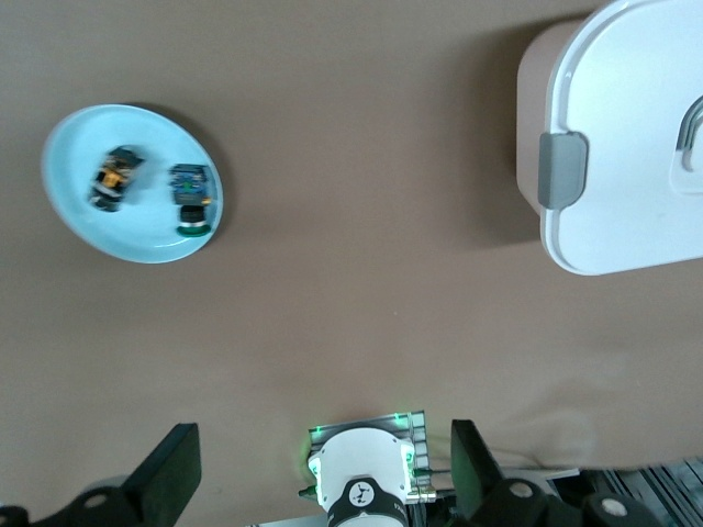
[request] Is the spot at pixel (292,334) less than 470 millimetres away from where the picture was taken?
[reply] No.
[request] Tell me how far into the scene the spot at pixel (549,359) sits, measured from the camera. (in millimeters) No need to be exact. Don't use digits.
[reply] Six hundred seventy-one millimetres.
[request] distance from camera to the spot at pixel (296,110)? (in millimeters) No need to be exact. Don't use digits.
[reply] Four hundred fifty-nine millimetres.
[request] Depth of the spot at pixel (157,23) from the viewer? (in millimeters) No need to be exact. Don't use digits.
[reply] Four hundred ten millimetres.
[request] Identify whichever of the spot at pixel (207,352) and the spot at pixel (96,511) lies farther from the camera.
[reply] The spot at pixel (207,352).
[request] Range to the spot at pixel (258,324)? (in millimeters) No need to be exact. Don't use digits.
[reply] Six hundred one millimetres.
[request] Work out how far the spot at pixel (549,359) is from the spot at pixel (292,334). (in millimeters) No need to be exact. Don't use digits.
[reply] Four hundred five millimetres.
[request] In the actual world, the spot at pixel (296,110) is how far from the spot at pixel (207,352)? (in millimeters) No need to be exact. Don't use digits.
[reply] Three hundred seventy millimetres.
